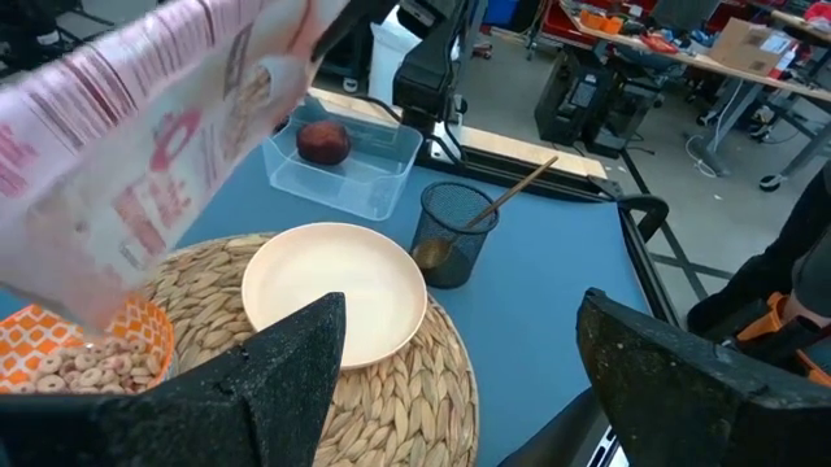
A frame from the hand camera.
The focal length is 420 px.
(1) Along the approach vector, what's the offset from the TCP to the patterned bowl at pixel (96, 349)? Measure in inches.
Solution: 6.6
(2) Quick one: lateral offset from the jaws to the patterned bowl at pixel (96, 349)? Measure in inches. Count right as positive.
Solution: -10.0
